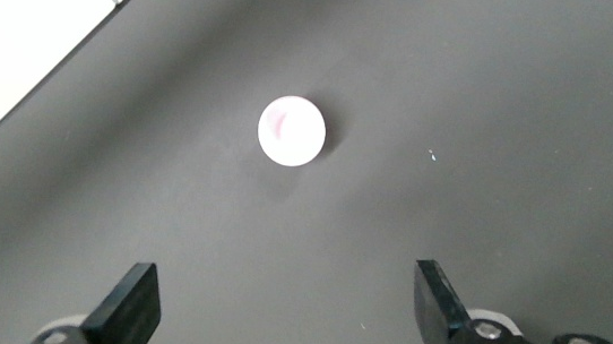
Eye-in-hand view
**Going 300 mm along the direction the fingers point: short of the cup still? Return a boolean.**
true

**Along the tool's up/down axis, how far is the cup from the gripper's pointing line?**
22 mm up

